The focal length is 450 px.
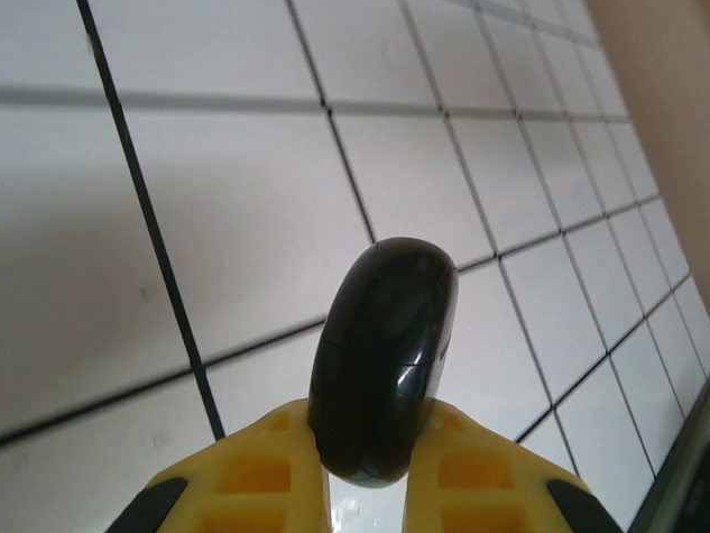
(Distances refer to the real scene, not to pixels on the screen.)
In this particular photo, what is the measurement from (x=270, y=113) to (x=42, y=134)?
0.296 ft

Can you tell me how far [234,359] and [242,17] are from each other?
6.17 inches

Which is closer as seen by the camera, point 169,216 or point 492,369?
point 169,216

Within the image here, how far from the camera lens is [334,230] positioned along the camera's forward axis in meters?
0.205

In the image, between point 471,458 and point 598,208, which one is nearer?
point 471,458

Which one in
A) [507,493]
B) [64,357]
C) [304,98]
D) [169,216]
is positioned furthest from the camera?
[304,98]

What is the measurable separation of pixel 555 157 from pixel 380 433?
0.370m

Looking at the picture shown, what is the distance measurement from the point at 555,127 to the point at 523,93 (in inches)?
1.94

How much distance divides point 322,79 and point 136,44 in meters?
0.089

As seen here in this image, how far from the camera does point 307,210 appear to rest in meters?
0.198

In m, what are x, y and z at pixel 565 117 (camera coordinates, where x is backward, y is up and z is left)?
(-0.418, 0.141, -0.199)

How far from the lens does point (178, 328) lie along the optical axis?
15.0 cm

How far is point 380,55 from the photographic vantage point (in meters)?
0.264

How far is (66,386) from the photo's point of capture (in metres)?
0.127

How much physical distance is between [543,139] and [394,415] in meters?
0.362

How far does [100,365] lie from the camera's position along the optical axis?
13.3 cm

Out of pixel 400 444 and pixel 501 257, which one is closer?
pixel 400 444

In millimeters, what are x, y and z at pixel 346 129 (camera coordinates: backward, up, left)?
(-228, 70, 5)

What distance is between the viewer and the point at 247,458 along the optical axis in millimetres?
67

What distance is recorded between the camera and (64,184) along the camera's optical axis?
140 mm

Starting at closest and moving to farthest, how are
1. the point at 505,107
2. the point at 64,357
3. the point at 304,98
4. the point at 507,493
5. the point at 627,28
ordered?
the point at 507,493
the point at 64,357
the point at 304,98
the point at 505,107
the point at 627,28

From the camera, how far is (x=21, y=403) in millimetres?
119

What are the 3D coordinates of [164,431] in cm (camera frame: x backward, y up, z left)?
(-13.9, -5.2, 6.1)
